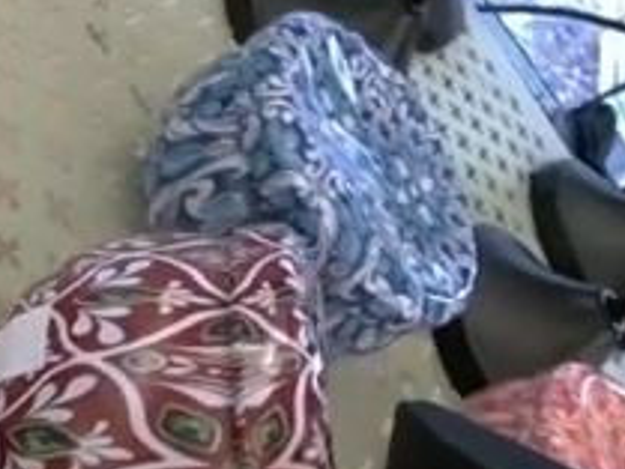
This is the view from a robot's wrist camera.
the surface at [31, 216] z distance from camera (m) = 0.159
the surface at [40, 19] camera range (m) = 0.182
range the surface at [31, 216] to the surface at [168, 452] (m) = 0.082
nearer item, the surface at [333, 97] vs the surface at [168, 351] = surface at [168, 351]
the surface at [402, 243] camera depth (m) = 0.174
the surface at [40, 19] to the surface at [333, 97] dist (m) = 0.058
